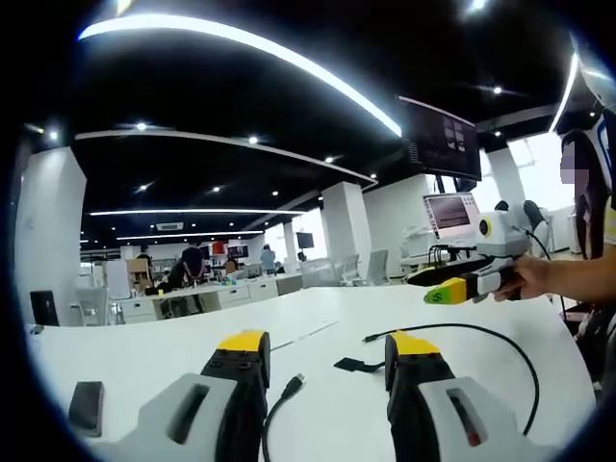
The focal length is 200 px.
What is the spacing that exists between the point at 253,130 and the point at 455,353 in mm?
3239

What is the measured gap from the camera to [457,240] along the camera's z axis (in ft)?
2.48

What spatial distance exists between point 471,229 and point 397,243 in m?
4.44

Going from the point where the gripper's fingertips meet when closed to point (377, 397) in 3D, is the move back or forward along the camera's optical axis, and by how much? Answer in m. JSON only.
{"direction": "forward", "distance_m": 0.070}

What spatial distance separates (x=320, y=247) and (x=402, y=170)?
10.481ft

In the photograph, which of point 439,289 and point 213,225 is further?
point 213,225

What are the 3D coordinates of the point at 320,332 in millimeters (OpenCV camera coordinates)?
(-11, 244, 484)

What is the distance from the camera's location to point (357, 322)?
512mm

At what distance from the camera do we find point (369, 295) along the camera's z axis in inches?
31.58

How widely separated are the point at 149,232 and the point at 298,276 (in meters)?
5.49

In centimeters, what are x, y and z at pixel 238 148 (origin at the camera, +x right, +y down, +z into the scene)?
(-148.7, -153.3, 304.5)

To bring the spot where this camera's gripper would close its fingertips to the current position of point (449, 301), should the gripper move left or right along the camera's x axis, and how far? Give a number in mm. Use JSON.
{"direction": "right", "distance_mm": 138}

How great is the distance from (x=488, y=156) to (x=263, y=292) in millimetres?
5209

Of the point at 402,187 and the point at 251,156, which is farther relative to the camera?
the point at 402,187

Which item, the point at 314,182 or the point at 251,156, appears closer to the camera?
the point at 251,156

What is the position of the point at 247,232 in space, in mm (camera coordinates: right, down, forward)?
(-2309, -156, 5840)

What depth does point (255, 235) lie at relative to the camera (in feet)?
19.32

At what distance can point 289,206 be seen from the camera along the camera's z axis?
5.92 m

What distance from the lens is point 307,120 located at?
2.68 metres

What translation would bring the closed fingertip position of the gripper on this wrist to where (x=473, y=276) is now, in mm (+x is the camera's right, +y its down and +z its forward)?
(168, -7, 55)

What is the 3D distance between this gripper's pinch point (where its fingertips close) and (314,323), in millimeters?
474

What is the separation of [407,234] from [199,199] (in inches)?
184.50

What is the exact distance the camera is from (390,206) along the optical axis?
524.6cm

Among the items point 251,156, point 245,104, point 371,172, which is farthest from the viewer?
point 371,172

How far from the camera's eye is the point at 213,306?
7.359 ft

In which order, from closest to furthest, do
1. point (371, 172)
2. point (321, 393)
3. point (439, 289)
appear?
point (439, 289) < point (321, 393) < point (371, 172)

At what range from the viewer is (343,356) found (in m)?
0.34
